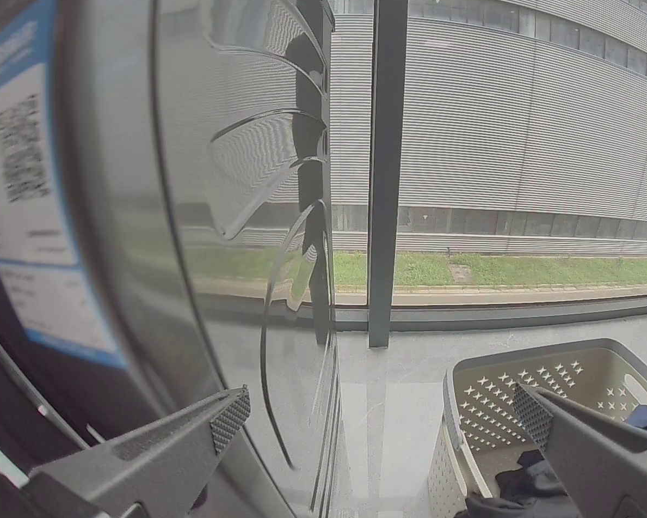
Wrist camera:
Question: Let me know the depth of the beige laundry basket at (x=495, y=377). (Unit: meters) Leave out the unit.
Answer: 0.391

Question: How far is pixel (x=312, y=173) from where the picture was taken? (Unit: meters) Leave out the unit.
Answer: 0.303

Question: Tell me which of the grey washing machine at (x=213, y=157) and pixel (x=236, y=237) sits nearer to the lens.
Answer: grey washing machine at (x=213, y=157)

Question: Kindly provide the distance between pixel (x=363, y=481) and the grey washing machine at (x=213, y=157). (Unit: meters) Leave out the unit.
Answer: 0.670

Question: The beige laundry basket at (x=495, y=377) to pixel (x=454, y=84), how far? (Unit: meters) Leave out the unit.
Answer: 0.745

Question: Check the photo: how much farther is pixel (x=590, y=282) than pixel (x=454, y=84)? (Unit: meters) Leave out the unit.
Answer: 0.196

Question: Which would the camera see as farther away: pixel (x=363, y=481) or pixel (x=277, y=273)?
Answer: pixel (x=363, y=481)

